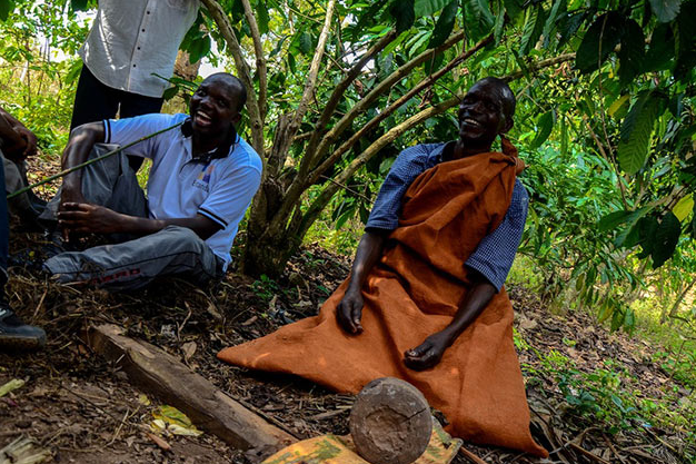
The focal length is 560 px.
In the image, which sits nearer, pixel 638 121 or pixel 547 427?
pixel 638 121

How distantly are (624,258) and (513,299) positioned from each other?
3.69 ft

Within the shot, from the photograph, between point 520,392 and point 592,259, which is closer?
point 520,392

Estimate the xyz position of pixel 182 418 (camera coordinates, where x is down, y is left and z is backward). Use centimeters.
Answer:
(59, 52, -179)

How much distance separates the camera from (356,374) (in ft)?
7.27

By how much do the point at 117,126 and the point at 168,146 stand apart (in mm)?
253

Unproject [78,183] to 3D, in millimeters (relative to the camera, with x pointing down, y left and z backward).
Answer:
(-222, 1221, -2587)

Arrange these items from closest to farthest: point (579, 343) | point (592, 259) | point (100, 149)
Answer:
point (100, 149), point (592, 259), point (579, 343)

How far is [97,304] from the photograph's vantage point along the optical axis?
220 cm

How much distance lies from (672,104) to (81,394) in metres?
2.24

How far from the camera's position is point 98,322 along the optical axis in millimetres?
2094

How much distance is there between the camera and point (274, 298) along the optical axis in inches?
124

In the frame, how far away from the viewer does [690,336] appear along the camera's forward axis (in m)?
7.11

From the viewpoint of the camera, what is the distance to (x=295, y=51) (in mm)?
3745

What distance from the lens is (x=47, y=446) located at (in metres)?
1.41

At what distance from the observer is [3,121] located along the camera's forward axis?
7.37ft

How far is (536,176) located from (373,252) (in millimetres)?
1482

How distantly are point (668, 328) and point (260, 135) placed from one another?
621 cm

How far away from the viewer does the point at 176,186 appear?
2.83 meters

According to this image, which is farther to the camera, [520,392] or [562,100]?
[562,100]

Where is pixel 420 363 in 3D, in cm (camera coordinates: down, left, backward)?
(52, -29, -223)

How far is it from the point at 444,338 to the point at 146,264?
129 centimetres

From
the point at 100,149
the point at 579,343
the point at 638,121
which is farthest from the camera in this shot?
the point at 579,343
